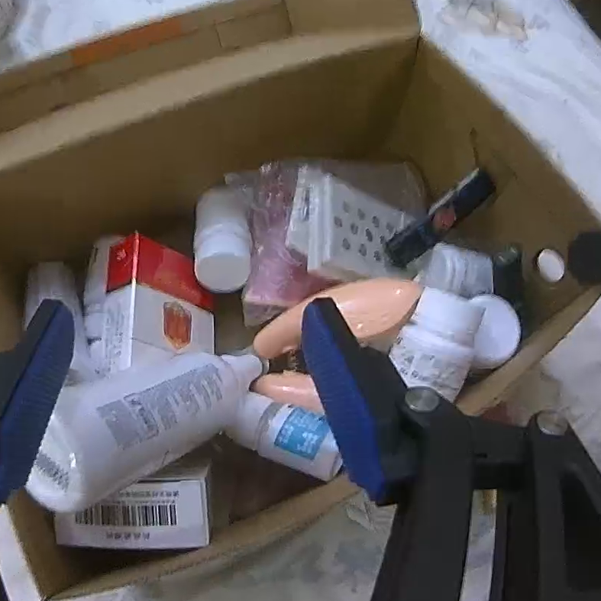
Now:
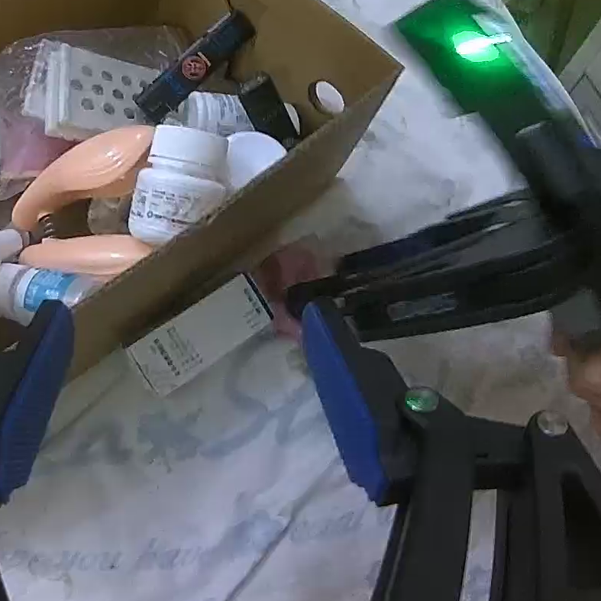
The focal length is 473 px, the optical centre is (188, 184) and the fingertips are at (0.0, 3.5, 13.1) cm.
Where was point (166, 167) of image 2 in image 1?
[431, 331]
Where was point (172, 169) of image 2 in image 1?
[437, 334]
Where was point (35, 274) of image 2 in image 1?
[290, 413]
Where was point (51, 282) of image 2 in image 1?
[309, 425]
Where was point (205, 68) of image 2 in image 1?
[451, 222]
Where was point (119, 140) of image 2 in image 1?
[382, 292]
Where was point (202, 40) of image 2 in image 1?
[452, 193]
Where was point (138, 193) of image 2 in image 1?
[403, 351]
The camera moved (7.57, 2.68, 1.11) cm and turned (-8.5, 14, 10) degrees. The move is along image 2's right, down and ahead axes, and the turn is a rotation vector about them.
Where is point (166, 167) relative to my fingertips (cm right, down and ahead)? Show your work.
Same point in image 1: (431, 331)
Lens distortion: too large to triangulate
Depth by eye ≈ 19.3 cm
Right of the camera = (x - centre x) × depth / focal length = (166 - 188) × 19.3 / 473 = -0.9 cm
Down from the camera = (y - centre y) × depth / focal length = (167 - 184) × 19.3 / 473 = -0.7 cm
From the fingertips = (right, down, depth) - fingertips = (-0.9, -0.7, 19.3) - (0.0, 3.5, 13.1) = (-0.9, -4.2, 6.2) cm
Would the fingertips close on that exact spot? no
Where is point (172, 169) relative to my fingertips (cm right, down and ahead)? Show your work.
Same point in image 1: (437, 334)
Lens distortion: too large to triangulate
Depth by eye ≈ 19.2 cm
Right of the camera = (x - centre x) × depth / focal length = (172 - 188) × 19.2 / 473 = -0.6 cm
Down from the camera = (y - centre y) × depth / focal length = (169 - 184) × 19.2 / 473 = -0.6 cm
From the fingertips = (right, down, depth) - fingertips = (-0.6, -0.6, 19.2) - (0.0, 3.5, 13.1) = (-0.6, -4.1, 6.1) cm
Would the fingertips close on that exact spot? no
